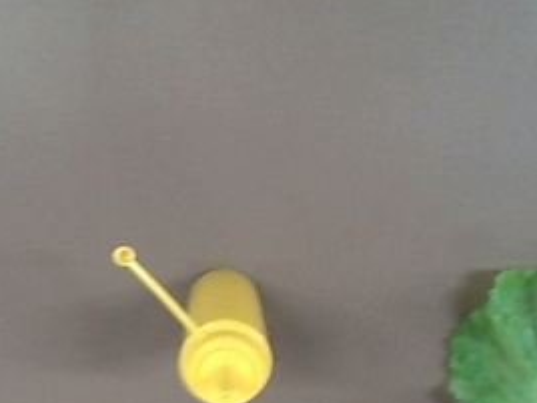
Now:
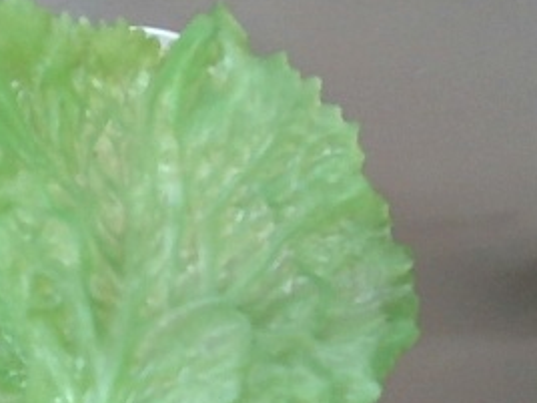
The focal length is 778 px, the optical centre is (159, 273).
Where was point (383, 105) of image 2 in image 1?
out of view
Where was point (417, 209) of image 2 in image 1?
out of view
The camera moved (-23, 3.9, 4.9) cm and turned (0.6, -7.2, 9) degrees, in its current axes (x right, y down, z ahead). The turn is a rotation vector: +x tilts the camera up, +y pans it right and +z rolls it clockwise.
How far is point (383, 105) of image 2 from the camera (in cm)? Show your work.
In image 1: out of view, so can't triangulate
Depth ≈ 49.4 cm
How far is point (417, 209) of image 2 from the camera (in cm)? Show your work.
In image 1: out of view, so can't triangulate
Depth ≈ 50.4 cm
